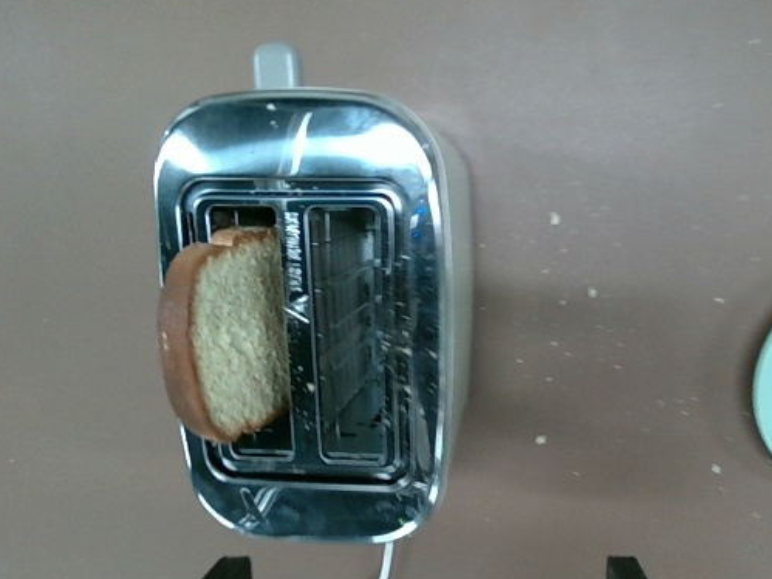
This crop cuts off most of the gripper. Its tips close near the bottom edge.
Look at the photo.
Seen from the wrist camera, the toaster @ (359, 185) is offset from the fingertips by 4cm to the left.
In the photo, the bread slice is found to the left of the gripper.
The forward distance from the fingertips along the gripper's pointing direction to the toaster is 14cm.
